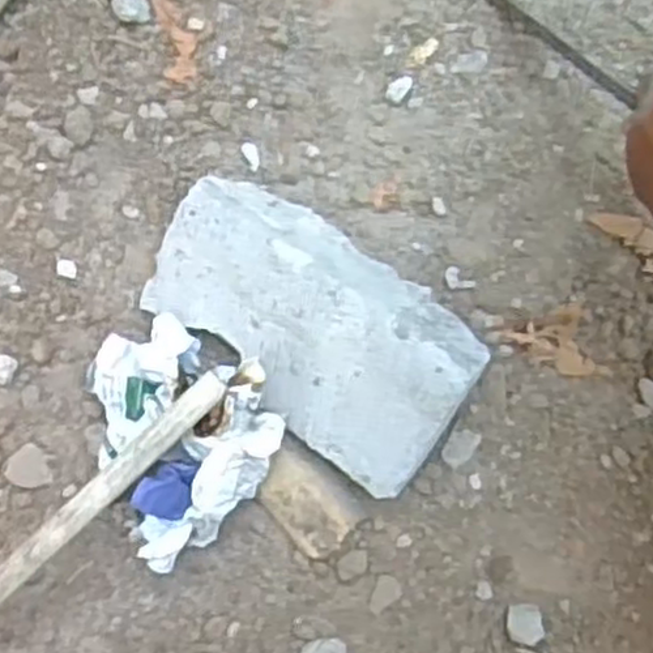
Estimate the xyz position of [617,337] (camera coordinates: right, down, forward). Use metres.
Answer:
(0.189, 0.007, 0.598)

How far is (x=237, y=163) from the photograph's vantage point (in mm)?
611

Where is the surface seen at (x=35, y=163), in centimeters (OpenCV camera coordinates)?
(-18.6, -10.4, 60.4)

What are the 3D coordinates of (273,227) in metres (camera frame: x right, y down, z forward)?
(-0.030, -0.057, 0.538)

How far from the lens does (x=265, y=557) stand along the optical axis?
56.5 cm

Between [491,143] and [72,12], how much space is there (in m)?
0.29

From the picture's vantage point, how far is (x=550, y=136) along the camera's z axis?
61.8 cm

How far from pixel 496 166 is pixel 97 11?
28.6 cm

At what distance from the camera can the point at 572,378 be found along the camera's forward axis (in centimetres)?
59.0

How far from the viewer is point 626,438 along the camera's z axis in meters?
0.59

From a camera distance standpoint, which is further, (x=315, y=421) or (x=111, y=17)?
(x=111, y=17)

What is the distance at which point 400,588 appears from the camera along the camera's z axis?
55.5cm

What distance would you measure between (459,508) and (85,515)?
22.3cm

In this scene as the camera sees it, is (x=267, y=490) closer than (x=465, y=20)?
Yes

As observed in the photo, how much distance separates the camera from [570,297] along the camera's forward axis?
23.58 inches

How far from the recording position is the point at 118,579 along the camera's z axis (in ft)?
1.85

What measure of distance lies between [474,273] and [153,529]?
0.25 meters

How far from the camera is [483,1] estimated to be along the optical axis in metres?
0.63

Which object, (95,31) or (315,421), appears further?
(95,31)

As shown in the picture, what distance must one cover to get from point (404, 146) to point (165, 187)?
0.519ft

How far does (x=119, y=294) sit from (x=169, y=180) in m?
0.08
